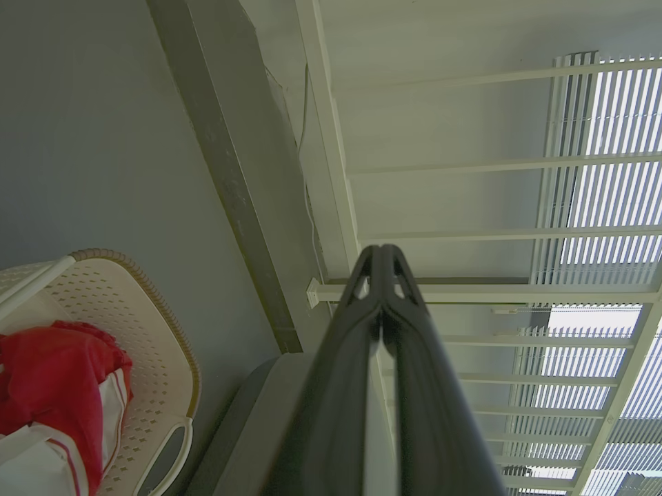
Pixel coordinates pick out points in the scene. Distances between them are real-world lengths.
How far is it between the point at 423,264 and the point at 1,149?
966 millimetres

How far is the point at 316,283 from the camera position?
1.081 meters

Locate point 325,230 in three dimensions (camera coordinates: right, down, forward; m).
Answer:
(-0.019, -0.060, 1.136)

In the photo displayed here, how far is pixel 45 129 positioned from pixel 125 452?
418 millimetres

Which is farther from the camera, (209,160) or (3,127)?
(209,160)

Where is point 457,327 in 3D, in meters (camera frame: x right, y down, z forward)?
(0.424, 0.268, 1.105)

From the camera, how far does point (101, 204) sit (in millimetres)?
513

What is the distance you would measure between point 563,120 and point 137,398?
0.978 m

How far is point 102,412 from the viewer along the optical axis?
16.24 inches

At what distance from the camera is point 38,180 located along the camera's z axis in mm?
433

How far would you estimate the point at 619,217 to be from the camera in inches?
29.61

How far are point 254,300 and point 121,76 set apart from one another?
0.555 metres

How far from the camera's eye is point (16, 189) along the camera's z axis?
41.1 cm

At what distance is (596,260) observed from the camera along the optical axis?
841mm

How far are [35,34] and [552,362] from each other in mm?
1397

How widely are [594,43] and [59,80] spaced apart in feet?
3.146

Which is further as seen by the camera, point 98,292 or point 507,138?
point 507,138

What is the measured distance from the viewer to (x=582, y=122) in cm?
69.8

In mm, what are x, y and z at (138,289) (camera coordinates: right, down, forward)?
(-224, 49, 419)

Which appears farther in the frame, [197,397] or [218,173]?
[218,173]

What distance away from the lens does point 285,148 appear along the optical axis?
0.921 meters
